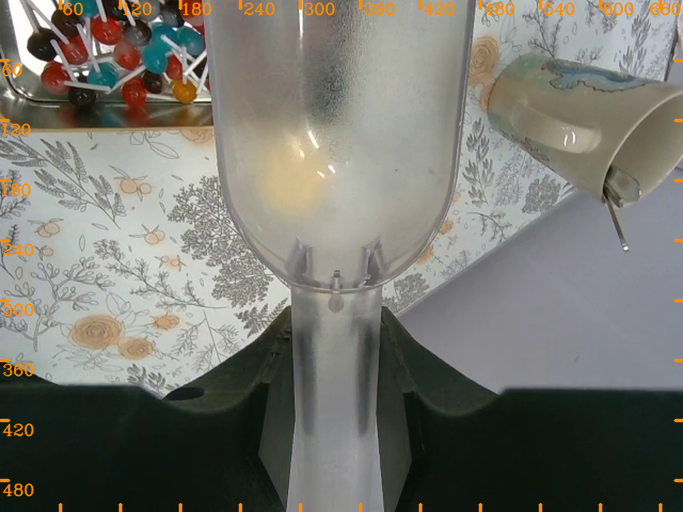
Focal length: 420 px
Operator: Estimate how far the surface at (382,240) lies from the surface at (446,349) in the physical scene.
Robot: 45.5 centimeters
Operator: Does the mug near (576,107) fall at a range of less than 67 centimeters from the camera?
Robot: yes
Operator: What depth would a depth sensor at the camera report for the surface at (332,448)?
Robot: 12.1 centimeters
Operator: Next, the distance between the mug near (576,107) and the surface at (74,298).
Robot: 41.2 centimeters
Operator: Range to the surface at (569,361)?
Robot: 46.5 centimeters
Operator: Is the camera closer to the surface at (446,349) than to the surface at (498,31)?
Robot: no
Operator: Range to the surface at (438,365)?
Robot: 9.1 centimeters
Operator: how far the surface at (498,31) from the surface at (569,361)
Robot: 34.9 centimeters
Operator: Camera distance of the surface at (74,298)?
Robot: 32.9 centimeters
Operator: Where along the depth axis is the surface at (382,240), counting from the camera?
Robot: 10.0 centimeters
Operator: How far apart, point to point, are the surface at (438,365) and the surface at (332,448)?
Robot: 5.0 centimeters
